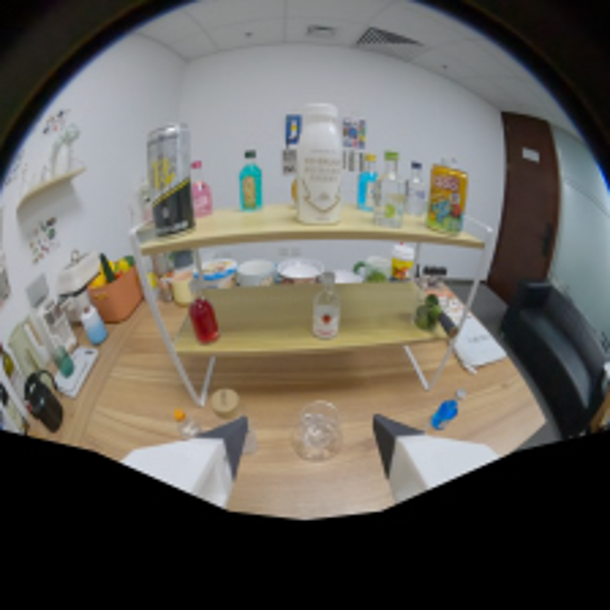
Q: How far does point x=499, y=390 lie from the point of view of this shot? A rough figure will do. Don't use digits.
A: four hundred seven millimetres
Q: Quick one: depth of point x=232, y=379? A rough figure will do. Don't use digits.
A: four hundred eighty-three millimetres
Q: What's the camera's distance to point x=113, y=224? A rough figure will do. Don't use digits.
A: nine hundred twelve millimetres
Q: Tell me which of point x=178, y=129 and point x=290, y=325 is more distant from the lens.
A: point x=290, y=325
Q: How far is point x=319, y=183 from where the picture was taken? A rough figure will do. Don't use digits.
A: two hundred thirty-three millimetres
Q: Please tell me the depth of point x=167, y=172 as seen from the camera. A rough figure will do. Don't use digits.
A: two hundred one millimetres
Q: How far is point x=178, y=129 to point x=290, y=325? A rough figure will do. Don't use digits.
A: three hundred thirty-three millimetres
